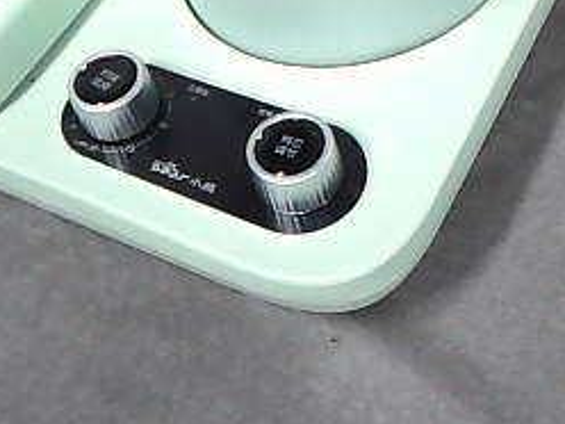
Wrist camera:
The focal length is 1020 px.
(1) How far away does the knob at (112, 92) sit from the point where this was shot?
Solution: 16.1in
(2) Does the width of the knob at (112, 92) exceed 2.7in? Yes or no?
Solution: no
